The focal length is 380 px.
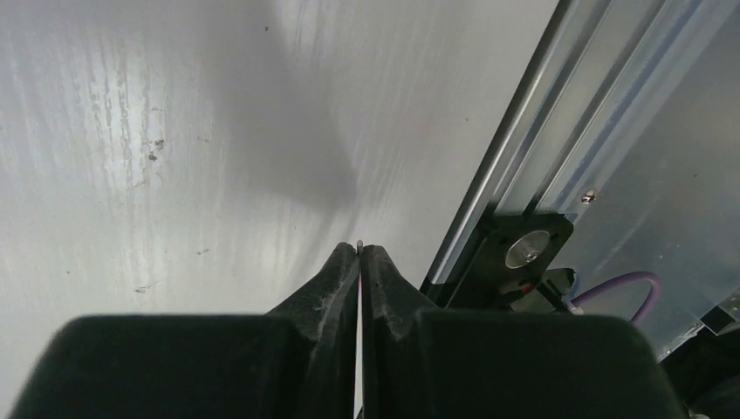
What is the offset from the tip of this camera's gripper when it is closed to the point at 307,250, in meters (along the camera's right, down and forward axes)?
(-0.024, 0.001, 0.020)

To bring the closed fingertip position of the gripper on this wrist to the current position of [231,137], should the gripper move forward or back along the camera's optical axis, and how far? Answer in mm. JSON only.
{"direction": "back", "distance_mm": 24}

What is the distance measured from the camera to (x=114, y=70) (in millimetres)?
102

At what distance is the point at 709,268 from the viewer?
0.385 metres

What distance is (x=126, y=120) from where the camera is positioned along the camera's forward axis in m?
0.110

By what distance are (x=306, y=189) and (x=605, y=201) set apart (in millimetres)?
190

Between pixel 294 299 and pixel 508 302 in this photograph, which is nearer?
pixel 294 299

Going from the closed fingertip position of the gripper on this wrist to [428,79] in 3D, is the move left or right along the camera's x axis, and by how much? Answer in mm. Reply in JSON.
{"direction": "right", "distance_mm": 25}

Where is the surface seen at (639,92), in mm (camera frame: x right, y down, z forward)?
(132, -56, 181)

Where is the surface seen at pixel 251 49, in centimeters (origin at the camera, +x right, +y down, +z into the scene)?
(-3.4, -4.7, 11.0)

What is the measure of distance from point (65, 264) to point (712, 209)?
41.8 cm

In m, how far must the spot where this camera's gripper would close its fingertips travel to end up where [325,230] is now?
0.024

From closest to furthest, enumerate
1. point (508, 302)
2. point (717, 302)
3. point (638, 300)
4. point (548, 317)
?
point (548, 317) < point (508, 302) < point (638, 300) < point (717, 302)

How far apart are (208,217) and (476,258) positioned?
14.4 centimetres

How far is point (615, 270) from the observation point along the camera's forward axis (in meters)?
0.302

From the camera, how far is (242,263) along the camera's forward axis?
16.1 centimetres

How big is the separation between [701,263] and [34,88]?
0.503 metres

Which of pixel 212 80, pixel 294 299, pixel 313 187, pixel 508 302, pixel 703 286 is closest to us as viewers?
pixel 294 299

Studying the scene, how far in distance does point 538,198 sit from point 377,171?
0.104 m

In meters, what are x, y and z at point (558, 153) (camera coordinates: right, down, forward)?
(0.096, -0.028, 0.188)

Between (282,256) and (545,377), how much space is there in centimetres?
14.6

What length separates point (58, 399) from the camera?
0.029 m

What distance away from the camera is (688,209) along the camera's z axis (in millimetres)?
280

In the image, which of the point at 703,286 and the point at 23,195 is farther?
the point at 703,286

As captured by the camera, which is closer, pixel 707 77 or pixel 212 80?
pixel 212 80

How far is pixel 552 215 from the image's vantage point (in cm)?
22.0

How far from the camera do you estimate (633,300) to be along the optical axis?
0.365 m
